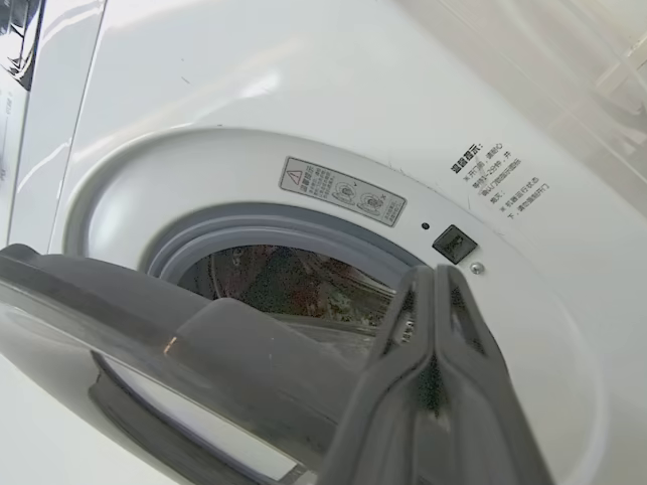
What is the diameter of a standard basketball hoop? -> A standard basketball hoop is 18 inches, or about 46 centimetres, in diameter.
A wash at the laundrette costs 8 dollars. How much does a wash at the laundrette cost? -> It costs 8 dollars.
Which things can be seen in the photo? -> Washing machine, open door, label, gripper
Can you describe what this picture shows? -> A grey gripper reaches toward the opening of a white front-loading washing machine with its door ajar.
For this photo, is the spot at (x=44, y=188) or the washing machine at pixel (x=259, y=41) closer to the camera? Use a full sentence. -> Comparing the spot at (x=44, y=188) and the washing machine at pixel (x=259, y=41), the smaller distance from the camera belongs to the washing machine at pixel (x=259, y=41).
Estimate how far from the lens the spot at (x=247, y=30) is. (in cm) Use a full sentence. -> In camera coordinates, the spot at (x=247, y=30) has a depth of 25.5 cm.
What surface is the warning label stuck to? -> It is stuck to the white front of an appliance, just beside the round opening.
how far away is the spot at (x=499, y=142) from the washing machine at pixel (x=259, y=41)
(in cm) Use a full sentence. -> The 3D distance between the washing machine at pixel (x=259, y=41) and the spot at (x=499, y=142) comes to 13.5 cm.
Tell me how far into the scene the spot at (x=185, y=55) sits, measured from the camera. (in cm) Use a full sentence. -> Relative to the camera, the spot at (x=185, y=55) sits at a depth of 28.0 cm.
